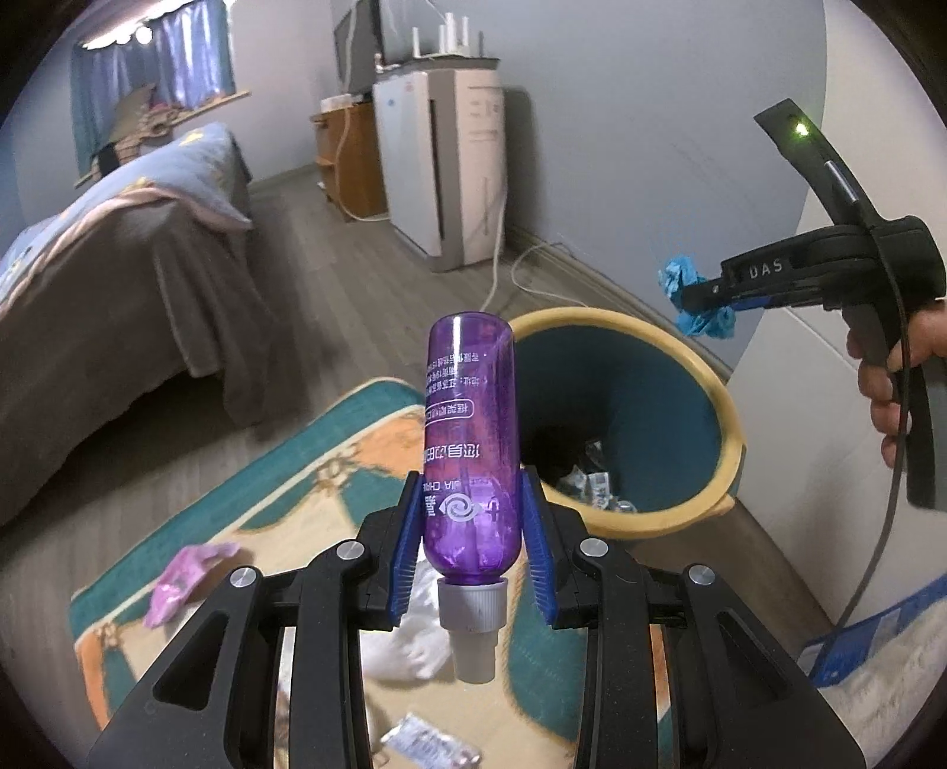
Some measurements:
<question>How far is the patterned rug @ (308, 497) from where the picture was taken? Use cm. Round it. Say it as you would aloud.</question>
<answer>twenty-seven centimetres</answer>
<question>I'd like to know the width of the purple plastic bottle. Use cm. Round it. Say it as you would aloud.</question>
<answer>three centimetres</answer>
<question>Which is farther from the spot the photo was taken from, the purple plastic bottle or the white cloth?</question>
<answer>the white cloth</answer>
<question>The yellow-rimmed teal trash bin or the white appliance: which one is nearer the camera?</question>
<answer>the yellow-rimmed teal trash bin</answer>
